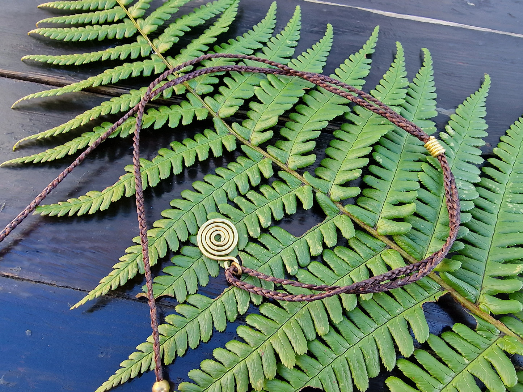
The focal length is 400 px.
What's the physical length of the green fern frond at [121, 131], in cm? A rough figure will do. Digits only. 12
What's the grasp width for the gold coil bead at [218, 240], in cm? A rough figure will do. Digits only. 2
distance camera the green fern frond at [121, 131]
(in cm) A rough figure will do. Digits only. 22
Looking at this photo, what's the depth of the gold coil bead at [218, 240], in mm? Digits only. 194
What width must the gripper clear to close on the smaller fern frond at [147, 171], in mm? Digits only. 15
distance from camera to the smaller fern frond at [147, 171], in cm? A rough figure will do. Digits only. 21
